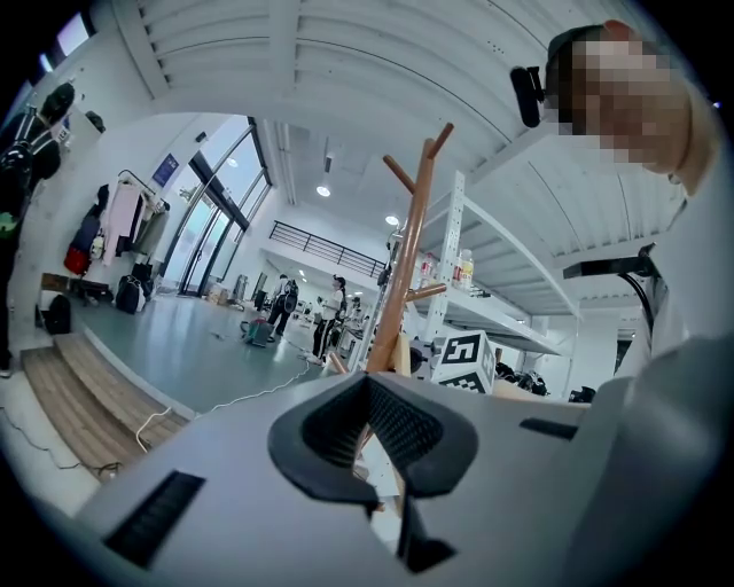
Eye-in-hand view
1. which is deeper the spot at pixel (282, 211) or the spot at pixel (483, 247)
spot at pixel (282, 211)
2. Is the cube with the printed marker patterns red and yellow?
No, the cube with the printed marker patterns is black and white.
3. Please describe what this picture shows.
The picture is a wide-angle view past a dark gripper toward a wooden stand with peg-like branches, a white shelving unit and a patterned cube, with several people, hanging clothes and tall windows in the bright room beyond.
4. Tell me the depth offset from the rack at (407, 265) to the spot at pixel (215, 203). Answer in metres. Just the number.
2.35
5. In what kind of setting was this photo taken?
The photo was taken in a spacious indoor room with white walls and large windows.
